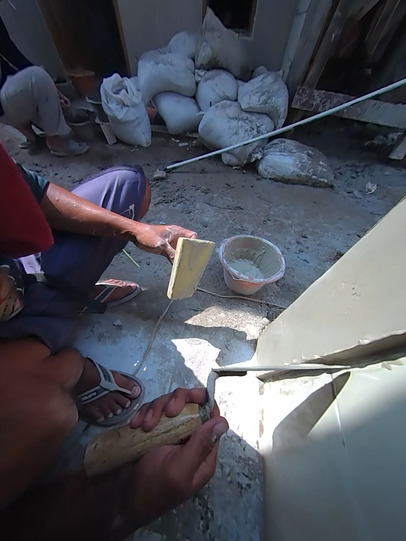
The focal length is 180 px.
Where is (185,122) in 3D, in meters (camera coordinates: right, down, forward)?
(-0.144, -1.234, 1.494)

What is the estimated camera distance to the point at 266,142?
1224 millimetres

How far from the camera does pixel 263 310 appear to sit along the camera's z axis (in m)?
0.699

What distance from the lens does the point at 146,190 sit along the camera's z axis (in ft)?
1.535

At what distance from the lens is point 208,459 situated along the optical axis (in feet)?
0.609

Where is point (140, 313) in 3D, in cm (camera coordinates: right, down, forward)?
(-21.8, 15.0, 62.0)

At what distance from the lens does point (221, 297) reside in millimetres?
721

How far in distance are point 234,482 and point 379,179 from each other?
1.809 meters

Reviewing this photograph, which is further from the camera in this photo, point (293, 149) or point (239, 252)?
point (293, 149)

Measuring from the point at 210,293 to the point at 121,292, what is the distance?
1.104 feet

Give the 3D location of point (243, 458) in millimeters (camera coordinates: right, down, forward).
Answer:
(95, 443, 422)

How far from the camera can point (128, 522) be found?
0.163 m

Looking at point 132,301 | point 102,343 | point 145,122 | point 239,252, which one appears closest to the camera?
point 102,343

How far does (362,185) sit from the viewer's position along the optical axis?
1.177m

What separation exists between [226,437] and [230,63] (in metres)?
2.508

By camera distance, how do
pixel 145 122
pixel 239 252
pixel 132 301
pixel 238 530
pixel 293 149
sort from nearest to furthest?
pixel 238 530
pixel 132 301
pixel 239 252
pixel 293 149
pixel 145 122

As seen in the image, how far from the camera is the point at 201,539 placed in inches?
13.94

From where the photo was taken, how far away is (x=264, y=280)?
0.604 meters

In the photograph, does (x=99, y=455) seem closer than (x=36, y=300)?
Yes

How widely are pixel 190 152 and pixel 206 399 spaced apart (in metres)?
1.757

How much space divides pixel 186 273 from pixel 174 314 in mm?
296

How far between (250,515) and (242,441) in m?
0.115

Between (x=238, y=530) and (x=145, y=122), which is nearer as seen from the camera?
(x=238, y=530)
